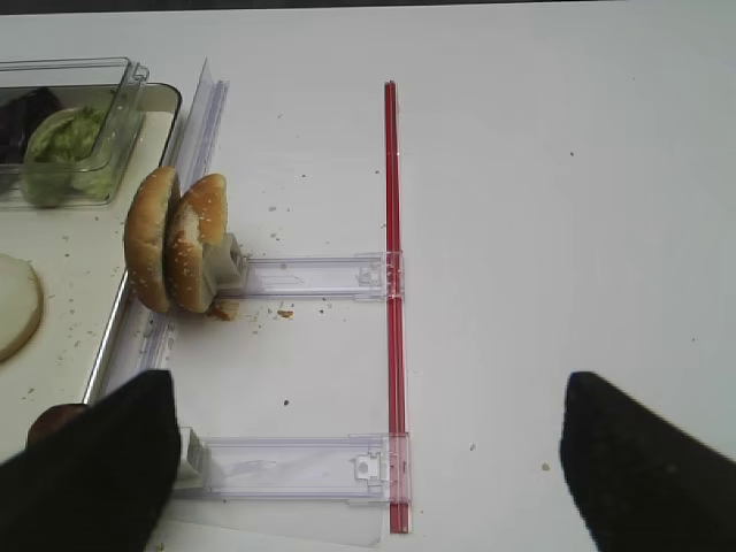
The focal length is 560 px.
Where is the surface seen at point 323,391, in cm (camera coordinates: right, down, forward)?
(-3.0, 8.4, 35.5)

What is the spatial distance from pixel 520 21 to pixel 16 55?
0.527 metres

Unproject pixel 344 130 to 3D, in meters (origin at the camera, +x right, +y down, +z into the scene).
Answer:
(-0.024, -0.115, 0.505)

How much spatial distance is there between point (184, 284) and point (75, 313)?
4.28 inches

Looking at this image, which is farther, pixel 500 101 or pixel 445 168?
pixel 500 101

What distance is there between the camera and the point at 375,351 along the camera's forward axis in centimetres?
37.2

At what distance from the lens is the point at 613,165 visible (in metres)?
0.469

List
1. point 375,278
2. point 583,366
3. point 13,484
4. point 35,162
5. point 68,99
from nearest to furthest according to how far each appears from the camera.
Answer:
point 13,484 → point 583,366 → point 375,278 → point 35,162 → point 68,99

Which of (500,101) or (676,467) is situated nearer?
(676,467)

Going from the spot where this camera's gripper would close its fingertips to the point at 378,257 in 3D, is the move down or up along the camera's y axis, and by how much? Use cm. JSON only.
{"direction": "up", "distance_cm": 3.4}

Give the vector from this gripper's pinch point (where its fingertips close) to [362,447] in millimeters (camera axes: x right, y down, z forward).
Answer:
(-5, 79, 214)

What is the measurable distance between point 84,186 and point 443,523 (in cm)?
36.3

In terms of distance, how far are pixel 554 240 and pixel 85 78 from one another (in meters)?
0.428

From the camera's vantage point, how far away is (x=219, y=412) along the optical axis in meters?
0.349

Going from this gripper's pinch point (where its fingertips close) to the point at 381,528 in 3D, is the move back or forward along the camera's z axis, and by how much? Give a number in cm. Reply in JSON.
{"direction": "forward", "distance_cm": 18.8}

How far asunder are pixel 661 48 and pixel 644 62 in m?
0.031

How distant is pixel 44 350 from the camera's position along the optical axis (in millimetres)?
376

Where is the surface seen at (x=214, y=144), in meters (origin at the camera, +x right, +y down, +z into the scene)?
(-0.138, -0.101, 0.497)

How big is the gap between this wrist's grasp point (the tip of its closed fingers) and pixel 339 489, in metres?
0.224

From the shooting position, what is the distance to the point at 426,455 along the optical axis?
330 mm

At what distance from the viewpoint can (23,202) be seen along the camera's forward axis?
457mm

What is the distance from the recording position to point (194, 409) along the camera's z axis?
1.150ft

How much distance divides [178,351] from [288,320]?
0.243ft

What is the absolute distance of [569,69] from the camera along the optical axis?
1.800 feet

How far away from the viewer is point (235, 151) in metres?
0.491

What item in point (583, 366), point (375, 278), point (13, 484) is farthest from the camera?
point (375, 278)

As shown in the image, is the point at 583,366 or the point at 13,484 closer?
the point at 13,484
